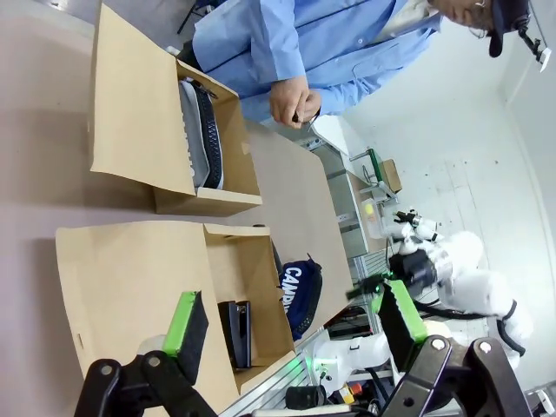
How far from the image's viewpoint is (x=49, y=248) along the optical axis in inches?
11.44

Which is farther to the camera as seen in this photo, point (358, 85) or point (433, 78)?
point (433, 78)

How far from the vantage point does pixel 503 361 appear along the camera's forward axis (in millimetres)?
75

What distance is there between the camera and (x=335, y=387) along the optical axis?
97.5 cm

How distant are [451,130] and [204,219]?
3307 millimetres

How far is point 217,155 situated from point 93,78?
26.4 centimetres

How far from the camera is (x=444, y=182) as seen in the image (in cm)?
298.3

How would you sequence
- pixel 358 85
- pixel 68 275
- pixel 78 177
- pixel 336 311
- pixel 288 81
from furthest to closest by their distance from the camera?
pixel 336 311 > pixel 358 85 > pixel 288 81 > pixel 78 177 > pixel 68 275

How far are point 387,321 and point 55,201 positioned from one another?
37.0 centimetres

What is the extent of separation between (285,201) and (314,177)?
0.973 feet

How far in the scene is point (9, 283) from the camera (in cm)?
23.5

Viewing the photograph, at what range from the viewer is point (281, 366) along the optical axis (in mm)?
486

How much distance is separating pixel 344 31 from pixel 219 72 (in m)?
0.314

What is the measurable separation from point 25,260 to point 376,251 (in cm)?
206.8

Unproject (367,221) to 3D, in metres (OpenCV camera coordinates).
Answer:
(0.596, 0.059, 2.049)

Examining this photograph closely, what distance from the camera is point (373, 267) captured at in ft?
7.051

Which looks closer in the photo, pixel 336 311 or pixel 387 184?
pixel 336 311

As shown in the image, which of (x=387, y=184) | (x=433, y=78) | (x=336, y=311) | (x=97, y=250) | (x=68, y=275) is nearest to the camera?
(x=68, y=275)

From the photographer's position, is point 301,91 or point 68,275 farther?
point 301,91

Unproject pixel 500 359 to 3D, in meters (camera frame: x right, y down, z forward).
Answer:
(0.073, 0.048, 0.076)

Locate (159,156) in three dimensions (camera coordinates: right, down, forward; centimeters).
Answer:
(-14.0, -6.7, 35.2)

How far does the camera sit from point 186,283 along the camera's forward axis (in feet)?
1.186

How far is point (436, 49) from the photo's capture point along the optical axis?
7.573ft
